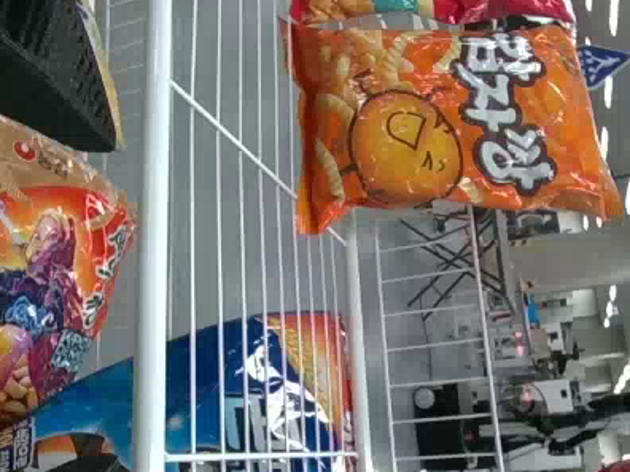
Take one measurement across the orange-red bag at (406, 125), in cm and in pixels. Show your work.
True size ≈ 20.4 cm
Opposite edges: (303, 129), (592, 119)
Size in the image = sqrt((592 - 303)^2 + (129 - 119)^2) = 289 px
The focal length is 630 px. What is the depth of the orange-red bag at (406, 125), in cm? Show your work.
Depth = focal length * true size / size in the image = 630 * 20.4 / 289 = 44.5 cm
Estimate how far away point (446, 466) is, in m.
4.178
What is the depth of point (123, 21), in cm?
65.5
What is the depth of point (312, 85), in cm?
42.4
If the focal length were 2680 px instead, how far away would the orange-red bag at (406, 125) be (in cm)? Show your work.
Depth = focal length * true size / size in the image = 2680 * 20.4 / 289 = 189.2 cm
